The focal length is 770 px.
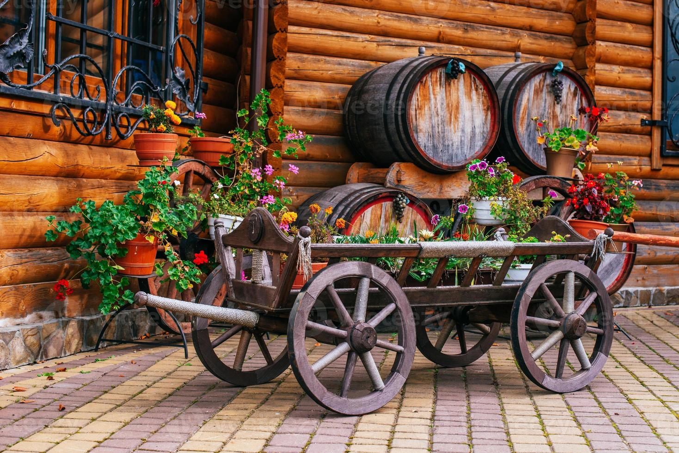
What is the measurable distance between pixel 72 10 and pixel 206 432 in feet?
10.1

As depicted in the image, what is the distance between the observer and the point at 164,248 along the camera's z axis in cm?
488

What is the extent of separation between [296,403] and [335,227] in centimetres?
187

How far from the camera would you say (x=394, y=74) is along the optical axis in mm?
5949

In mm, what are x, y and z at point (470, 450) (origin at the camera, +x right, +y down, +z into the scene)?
(507, 868, 2975)

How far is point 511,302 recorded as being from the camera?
411 centimetres

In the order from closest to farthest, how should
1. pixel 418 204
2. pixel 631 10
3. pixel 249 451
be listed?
pixel 249 451 → pixel 418 204 → pixel 631 10

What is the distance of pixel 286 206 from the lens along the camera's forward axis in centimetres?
575

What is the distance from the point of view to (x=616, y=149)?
25.5 feet

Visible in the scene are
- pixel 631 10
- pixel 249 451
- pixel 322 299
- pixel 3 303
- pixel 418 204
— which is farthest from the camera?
pixel 631 10

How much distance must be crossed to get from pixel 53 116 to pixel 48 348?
1.36 meters

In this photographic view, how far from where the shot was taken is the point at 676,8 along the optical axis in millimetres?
7938

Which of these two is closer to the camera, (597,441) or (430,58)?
(597,441)

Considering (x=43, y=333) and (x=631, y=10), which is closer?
(x=43, y=333)

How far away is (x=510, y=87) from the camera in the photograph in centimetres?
636

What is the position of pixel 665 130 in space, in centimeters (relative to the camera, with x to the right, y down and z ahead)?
(335, -99, 789)

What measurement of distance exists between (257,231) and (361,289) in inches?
21.9

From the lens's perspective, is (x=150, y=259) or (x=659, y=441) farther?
(x=150, y=259)

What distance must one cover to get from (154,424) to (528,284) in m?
1.89

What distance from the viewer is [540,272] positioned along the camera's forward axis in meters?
3.88

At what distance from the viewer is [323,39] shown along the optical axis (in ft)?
20.8

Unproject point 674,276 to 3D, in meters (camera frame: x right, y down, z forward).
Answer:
(3.46, 0.52, 7.93)

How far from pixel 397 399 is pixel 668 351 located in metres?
2.43
